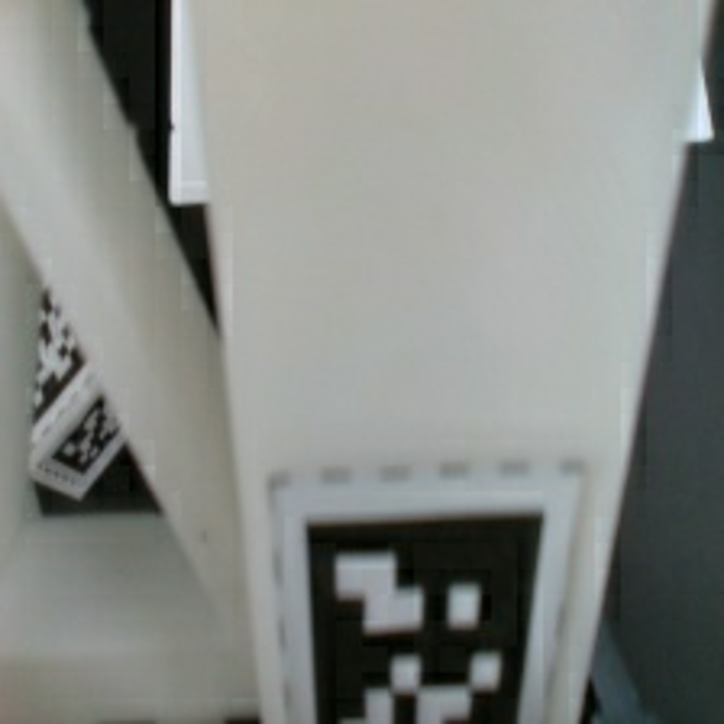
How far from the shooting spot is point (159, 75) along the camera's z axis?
205mm

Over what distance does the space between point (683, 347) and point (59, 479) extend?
218 millimetres

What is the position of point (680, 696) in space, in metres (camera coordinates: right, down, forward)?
(0.104, 0.063, 0.169)

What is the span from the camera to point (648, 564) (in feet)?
0.578

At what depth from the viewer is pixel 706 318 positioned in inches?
7.46

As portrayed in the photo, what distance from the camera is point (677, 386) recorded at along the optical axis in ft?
0.610

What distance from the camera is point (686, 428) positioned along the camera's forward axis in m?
0.183

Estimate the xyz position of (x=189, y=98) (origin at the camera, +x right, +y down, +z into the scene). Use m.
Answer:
(-0.071, -0.057, 0.203)

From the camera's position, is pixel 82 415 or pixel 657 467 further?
pixel 657 467

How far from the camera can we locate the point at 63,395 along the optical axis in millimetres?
155

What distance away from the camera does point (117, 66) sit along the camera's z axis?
8.11 inches

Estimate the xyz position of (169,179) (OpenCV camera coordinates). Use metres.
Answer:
(-0.076, -0.039, 0.198)

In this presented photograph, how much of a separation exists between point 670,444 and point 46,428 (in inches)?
8.12

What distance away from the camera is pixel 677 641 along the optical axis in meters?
0.172

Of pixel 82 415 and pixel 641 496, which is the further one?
pixel 641 496

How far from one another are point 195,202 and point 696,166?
19.3cm

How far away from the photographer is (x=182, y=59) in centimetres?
20.6

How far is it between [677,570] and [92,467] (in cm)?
20.2
